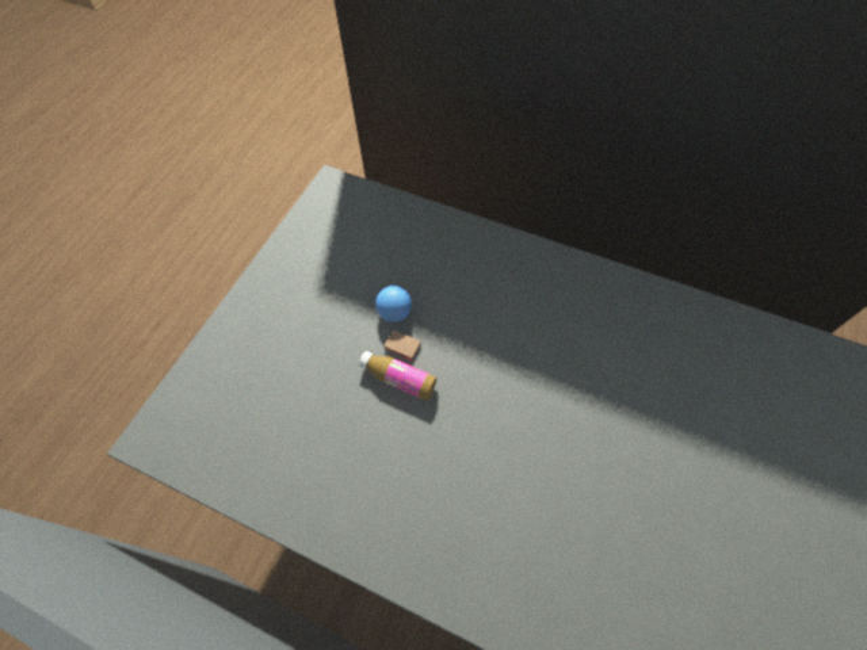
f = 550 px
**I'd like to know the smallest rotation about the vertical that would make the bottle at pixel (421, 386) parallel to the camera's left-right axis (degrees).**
~25 deg

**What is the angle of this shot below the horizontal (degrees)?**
~61 deg

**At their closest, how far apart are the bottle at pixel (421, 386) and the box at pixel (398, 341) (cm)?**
~2.2 cm

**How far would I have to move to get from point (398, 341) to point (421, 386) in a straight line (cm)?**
~11.4 cm

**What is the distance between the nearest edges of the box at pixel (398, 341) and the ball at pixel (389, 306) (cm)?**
~1.5 cm

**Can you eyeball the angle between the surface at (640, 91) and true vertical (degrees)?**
~0 deg

